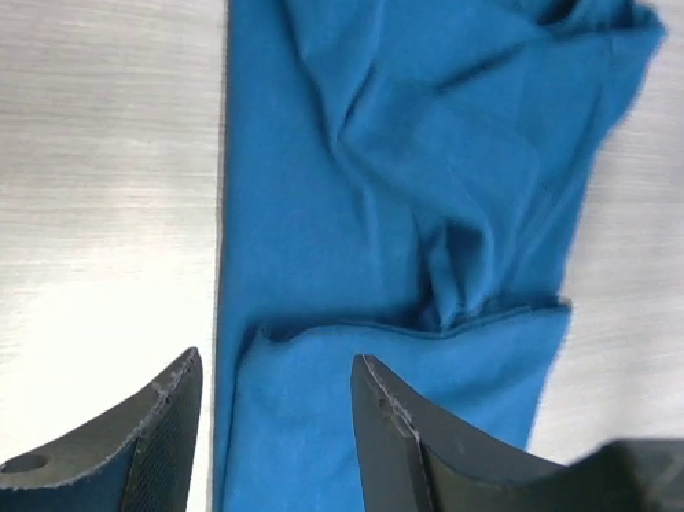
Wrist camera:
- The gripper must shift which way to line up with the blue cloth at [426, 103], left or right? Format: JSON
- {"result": "right"}
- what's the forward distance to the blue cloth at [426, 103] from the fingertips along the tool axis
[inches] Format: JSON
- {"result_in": 6.3}
